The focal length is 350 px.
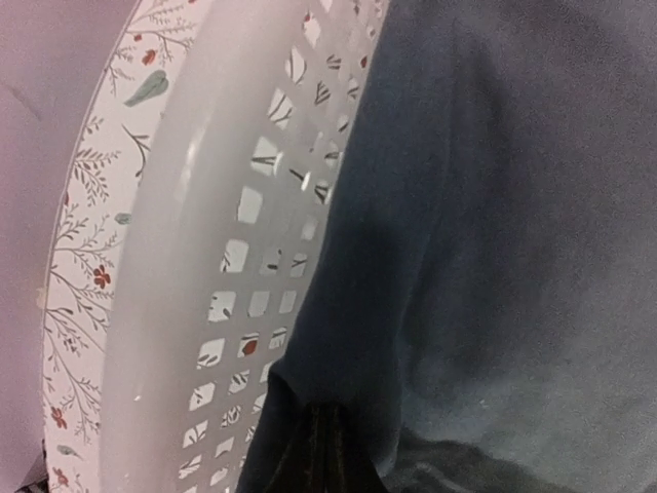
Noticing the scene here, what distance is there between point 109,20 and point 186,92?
128mm

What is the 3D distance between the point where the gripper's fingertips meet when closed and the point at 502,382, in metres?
0.066

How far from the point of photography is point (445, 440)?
0.361 feet

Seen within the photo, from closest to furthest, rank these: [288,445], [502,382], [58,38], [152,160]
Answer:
[288,445], [502,382], [152,160], [58,38]

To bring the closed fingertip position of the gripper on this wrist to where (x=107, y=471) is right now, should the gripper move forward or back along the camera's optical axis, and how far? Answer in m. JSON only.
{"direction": "forward", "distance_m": 0.076}

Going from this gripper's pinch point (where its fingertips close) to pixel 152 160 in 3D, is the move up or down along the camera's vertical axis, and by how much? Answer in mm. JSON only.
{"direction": "up", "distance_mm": 94}

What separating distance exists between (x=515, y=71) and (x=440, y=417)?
0.447 feet

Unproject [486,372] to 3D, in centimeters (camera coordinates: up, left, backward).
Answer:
(-4.7, -5.8, -11.1)

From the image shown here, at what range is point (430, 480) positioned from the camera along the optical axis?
11.0 cm

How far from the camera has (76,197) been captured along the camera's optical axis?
0.184 metres

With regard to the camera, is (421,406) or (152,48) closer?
(421,406)

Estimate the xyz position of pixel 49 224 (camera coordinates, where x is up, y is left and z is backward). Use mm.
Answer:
(12, 189, -189)

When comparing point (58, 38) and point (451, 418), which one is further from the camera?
point (58, 38)

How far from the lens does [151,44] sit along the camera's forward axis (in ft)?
0.595

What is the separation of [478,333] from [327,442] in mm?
69

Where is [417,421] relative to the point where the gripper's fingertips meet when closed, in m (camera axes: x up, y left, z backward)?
(-0.013, -0.033, -0.019)

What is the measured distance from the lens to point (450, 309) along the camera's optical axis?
11.7 centimetres

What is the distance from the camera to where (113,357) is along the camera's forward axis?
0.547 ft

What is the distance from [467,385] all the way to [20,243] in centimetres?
30.0

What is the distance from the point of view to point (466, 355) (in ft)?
0.369

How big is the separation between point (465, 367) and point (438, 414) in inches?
0.78

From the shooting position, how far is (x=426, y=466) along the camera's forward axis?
0.363 ft

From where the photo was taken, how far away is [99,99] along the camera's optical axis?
186 mm

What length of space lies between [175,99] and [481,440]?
0.711ft

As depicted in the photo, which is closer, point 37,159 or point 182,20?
point 182,20

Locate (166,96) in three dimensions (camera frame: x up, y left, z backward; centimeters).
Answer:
(8.4, 9.1, -17.6)

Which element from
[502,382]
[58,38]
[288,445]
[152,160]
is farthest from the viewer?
[58,38]
